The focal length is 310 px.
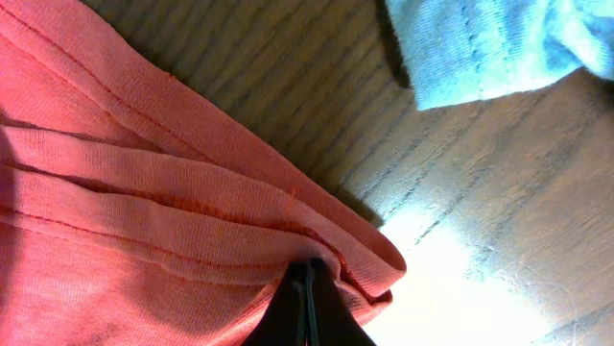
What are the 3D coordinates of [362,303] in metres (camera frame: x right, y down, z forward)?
(0.017, 0.039, 0.093)

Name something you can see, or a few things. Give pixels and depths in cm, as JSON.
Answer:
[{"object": "red cloth", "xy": [145, 221], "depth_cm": 8.9}]

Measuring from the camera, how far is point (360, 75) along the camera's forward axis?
80mm

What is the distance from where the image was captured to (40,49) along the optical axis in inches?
3.02

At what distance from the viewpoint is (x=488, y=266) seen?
9.8cm

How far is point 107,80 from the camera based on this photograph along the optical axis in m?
0.08

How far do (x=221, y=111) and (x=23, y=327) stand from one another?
3.94 inches

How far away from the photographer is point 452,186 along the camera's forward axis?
90 millimetres

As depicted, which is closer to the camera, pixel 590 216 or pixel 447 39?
pixel 447 39

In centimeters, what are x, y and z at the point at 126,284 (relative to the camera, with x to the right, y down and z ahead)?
(-5.6, 3.5, 9.7)

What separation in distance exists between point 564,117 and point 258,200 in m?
0.09

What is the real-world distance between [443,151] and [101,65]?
9.3 cm

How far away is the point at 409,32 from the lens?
6.9 cm

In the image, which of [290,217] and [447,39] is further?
[290,217]

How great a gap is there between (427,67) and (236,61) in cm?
4.6

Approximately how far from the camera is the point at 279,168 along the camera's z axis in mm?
86

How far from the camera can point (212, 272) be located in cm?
9.2
